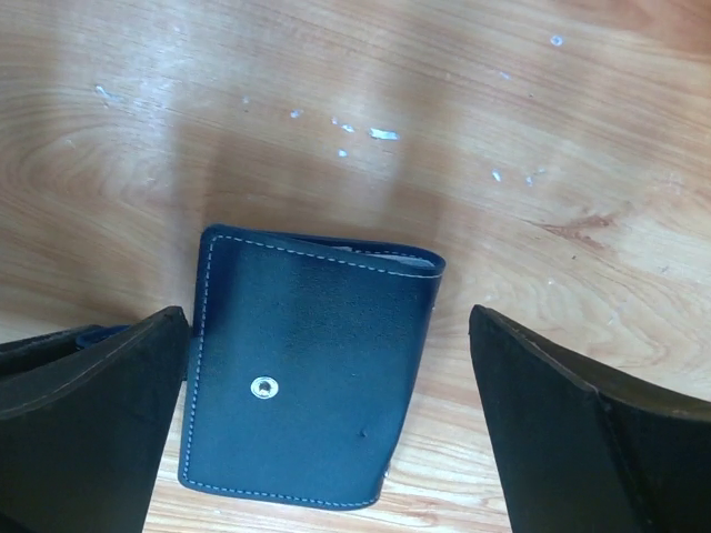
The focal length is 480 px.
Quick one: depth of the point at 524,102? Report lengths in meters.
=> It's roughly 0.142 meters from the lens.
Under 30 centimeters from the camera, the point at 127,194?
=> Yep.
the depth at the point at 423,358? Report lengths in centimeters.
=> It's about 17.8 centimeters away.
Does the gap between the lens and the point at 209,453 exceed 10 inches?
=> Nope.
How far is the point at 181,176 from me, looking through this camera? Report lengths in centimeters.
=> 14.0 centimeters or so.
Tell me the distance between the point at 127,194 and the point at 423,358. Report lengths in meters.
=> Roughly 0.116 meters.
